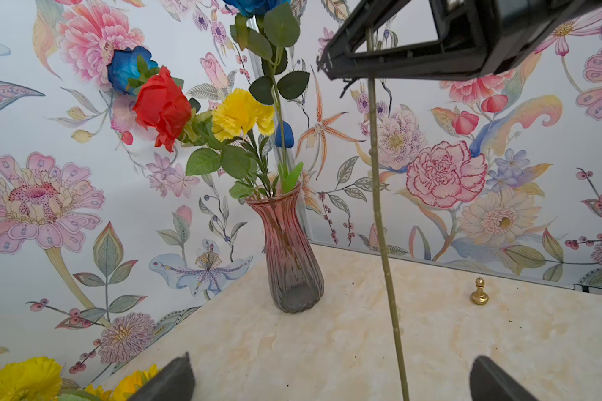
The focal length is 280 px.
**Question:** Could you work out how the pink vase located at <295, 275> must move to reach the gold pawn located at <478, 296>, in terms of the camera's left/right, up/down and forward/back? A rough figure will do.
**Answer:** Right: 303 mm, down: 24 mm, back: 43 mm.

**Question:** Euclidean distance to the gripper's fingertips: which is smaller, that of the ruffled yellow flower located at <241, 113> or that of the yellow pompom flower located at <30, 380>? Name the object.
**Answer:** The ruffled yellow flower.

